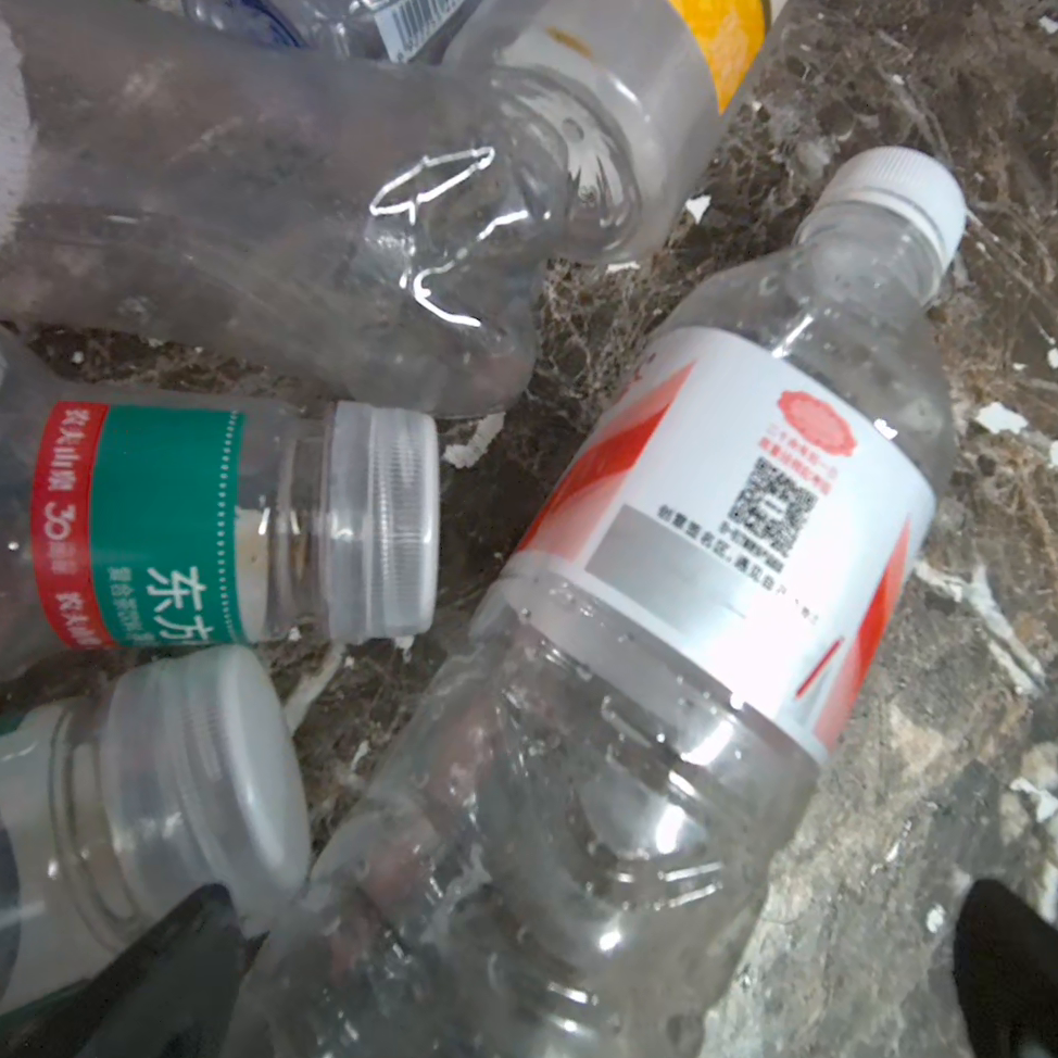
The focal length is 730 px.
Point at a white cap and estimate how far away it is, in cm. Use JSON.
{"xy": [898, 179], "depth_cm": 15.5}
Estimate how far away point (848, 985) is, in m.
0.16
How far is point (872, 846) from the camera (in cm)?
16.9
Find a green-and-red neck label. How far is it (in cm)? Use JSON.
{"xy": [130, 468], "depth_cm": 11.0}
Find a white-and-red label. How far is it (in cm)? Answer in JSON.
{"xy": [739, 509], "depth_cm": 11.4}
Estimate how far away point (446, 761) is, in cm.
10.3
